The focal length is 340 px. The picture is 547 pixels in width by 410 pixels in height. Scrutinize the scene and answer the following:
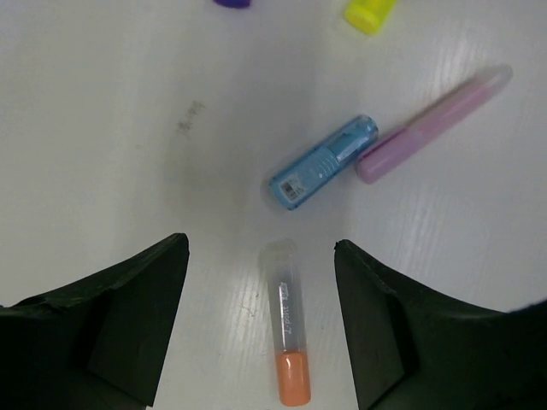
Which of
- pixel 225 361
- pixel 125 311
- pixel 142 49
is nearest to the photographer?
pixel 125 311

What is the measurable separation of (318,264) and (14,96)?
242 millimetres

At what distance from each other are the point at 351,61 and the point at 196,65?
107mm

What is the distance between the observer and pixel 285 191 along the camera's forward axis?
0.23 metres

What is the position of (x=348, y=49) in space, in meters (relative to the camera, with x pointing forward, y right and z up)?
(0.231, 0.052, 0.110)

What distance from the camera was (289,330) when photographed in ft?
0.79

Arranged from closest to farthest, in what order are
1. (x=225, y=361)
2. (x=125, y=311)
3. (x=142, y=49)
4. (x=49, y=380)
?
(x=49, y=380) < (x=125, y=311) < (x=142, y=49) < (x=225, y=361)

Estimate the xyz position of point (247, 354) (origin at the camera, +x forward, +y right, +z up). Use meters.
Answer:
(0.252, -0.020, -0.110)

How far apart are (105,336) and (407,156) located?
0.21 metres

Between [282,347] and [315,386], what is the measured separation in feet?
0.16

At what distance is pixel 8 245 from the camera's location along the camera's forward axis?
239 mm

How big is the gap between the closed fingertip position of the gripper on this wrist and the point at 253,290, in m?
0.11

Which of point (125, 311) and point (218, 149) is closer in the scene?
point (125, 311)

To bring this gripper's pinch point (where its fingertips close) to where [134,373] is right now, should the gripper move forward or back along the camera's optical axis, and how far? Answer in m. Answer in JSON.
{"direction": "back", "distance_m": 0.054}

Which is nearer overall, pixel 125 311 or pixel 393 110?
pixel 125 311

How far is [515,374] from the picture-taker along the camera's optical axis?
4.3 cm

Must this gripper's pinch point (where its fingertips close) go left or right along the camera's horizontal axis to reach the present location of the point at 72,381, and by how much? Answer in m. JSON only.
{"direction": "left", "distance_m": 0.036}

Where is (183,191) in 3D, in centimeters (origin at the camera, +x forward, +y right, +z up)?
(23.8, -6.4, 1.2)

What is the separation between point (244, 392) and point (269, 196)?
0.15m

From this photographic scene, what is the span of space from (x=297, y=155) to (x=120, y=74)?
13.4cm

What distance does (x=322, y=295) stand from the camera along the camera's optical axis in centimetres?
24.9

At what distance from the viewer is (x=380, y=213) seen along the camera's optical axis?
0.799ft

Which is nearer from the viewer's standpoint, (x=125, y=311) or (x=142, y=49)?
(x=125, y=311)

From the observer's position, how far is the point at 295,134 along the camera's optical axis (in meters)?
0.24

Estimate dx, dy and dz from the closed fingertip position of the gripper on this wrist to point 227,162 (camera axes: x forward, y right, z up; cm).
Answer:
(8.7, -2.6, 4.9)

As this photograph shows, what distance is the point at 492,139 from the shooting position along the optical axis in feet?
0.79

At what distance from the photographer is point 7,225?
0.24 meters
